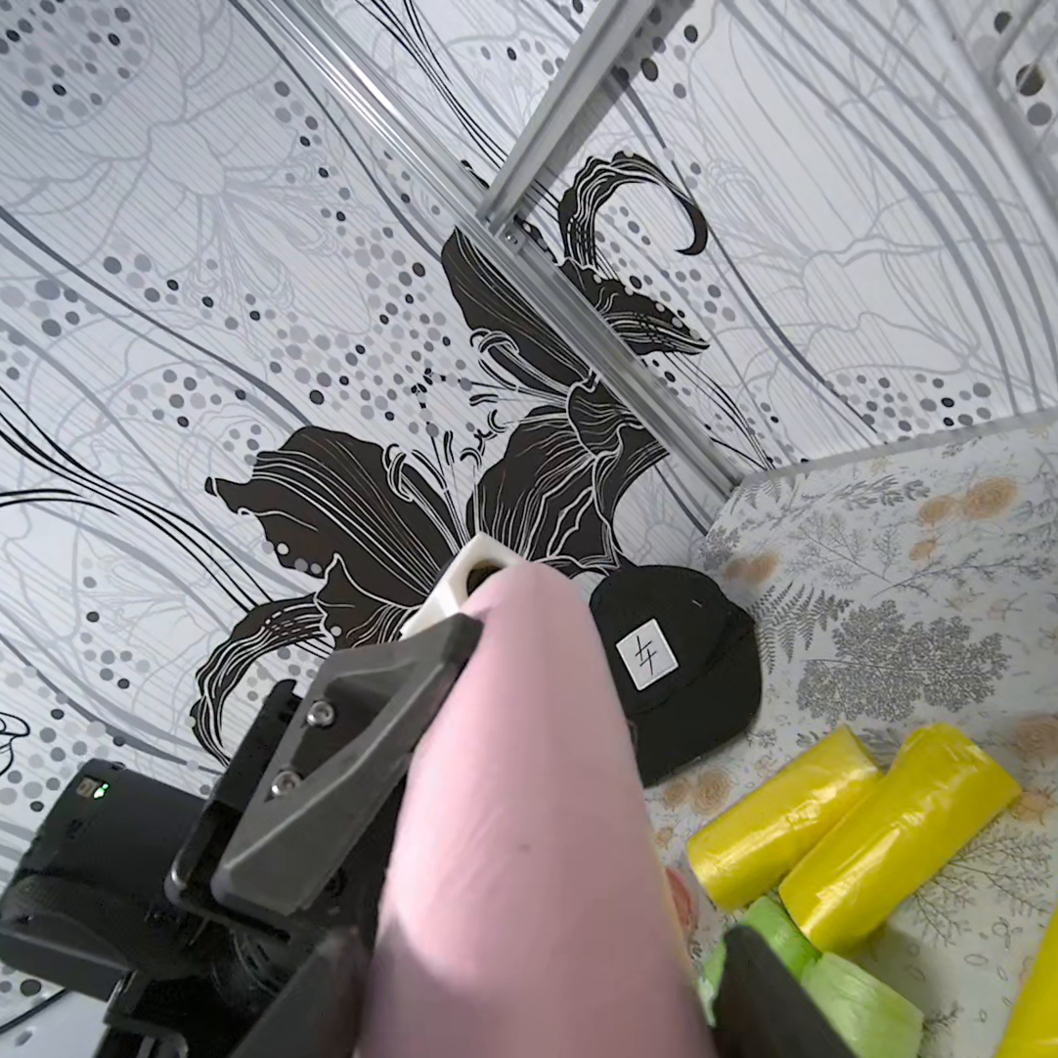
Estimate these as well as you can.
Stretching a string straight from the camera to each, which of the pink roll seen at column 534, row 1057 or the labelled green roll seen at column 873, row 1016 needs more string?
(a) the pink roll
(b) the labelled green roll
b
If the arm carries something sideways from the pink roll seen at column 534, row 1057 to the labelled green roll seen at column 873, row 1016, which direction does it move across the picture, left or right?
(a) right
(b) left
a
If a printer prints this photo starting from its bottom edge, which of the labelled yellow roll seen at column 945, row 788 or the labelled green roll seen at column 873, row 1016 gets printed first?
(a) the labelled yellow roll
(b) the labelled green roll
b
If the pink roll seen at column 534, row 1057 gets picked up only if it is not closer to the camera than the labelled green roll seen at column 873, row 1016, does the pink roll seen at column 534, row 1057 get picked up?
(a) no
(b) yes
a
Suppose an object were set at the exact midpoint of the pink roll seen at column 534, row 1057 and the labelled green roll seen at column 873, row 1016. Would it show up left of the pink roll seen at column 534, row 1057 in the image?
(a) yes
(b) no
b
